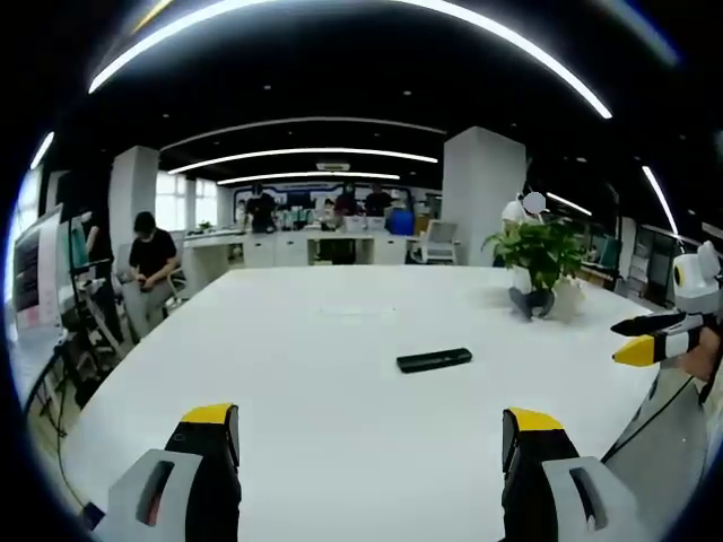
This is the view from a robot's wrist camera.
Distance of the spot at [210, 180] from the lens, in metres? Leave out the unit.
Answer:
3.907
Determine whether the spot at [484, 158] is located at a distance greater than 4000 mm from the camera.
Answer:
no
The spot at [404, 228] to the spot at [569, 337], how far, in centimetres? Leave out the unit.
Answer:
265.1
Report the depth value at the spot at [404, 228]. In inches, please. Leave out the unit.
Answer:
117.0
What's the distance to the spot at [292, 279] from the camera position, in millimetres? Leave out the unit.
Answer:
926
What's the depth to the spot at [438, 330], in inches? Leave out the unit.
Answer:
21.7
